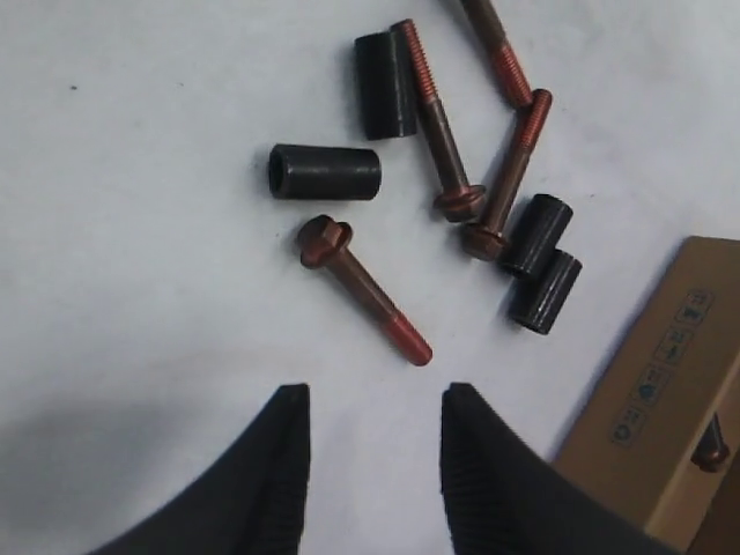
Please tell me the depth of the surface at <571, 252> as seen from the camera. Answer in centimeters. ~25.0cm
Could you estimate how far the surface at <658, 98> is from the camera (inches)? ~10.3in
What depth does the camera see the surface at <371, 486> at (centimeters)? ~21.7cm
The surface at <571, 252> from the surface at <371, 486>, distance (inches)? ~5.1in
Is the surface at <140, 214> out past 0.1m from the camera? Yep
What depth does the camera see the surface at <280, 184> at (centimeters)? ~17.6cm
